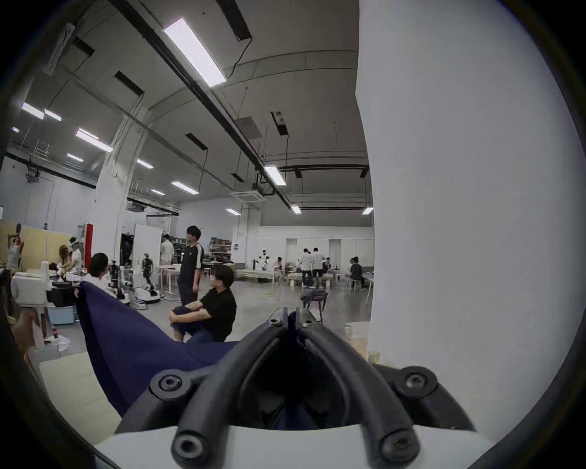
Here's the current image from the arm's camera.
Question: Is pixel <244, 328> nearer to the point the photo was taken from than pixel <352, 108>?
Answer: Yes.

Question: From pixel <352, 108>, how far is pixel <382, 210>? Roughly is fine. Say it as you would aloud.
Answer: Fifteen feet.

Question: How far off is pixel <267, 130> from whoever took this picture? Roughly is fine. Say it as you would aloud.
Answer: Seventeen feet.

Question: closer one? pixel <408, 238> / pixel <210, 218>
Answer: Pixel <408, 238>.

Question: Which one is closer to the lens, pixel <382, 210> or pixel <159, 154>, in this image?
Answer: Pixel <382, 210>.

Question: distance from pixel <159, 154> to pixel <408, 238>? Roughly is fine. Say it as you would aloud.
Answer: Twenty-nine feet.

